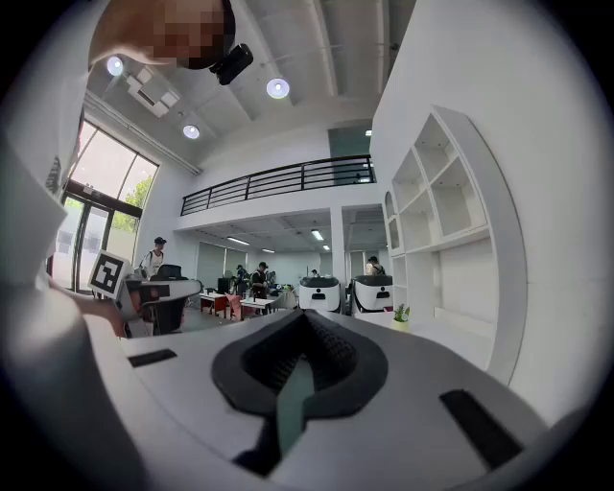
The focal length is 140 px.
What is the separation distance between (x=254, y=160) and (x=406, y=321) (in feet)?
14.91

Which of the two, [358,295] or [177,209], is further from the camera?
[177,209]

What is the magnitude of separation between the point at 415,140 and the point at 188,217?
5.42m

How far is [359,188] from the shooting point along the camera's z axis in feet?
8.37

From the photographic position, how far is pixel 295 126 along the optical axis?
11.118 feet

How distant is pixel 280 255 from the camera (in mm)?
5918

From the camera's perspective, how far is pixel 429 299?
855 millimetres

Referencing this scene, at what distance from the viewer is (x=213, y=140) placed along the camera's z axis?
13.698ft

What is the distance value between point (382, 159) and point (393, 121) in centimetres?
75.4

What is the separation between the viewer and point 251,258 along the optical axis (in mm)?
6116

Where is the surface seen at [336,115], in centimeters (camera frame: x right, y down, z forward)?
(80.2, -332.1, 308.9)

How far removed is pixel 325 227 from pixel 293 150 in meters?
2.34

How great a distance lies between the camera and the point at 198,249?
5.07 metres

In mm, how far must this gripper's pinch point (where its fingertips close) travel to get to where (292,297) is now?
2383

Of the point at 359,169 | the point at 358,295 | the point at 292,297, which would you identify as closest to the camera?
the point at 358,295

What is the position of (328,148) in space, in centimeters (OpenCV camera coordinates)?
(56.5, -231.9, 323.8)

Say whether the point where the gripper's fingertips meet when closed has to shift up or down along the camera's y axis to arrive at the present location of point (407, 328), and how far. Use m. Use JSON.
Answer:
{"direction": "down", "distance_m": 0.457}

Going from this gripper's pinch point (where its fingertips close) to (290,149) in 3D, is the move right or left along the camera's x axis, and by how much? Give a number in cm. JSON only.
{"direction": "left", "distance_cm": 40.6}

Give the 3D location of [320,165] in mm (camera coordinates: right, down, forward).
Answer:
(346, -1748, 3117)

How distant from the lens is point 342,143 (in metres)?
3.85

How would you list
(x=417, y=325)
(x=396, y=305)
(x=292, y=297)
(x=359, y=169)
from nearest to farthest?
(x=417, y=325) → (x=396, y=305) → (x=292, y=297) → (x=359, y=169)

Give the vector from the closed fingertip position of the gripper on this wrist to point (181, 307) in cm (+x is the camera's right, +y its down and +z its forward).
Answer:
(-21.9, 6.8, 9.7)

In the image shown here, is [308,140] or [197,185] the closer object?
[308,140]

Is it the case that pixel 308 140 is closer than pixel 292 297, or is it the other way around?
pixel 292 297

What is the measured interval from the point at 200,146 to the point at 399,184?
665.1 centimetres

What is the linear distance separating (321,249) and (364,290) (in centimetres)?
376.6

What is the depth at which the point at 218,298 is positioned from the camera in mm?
3144
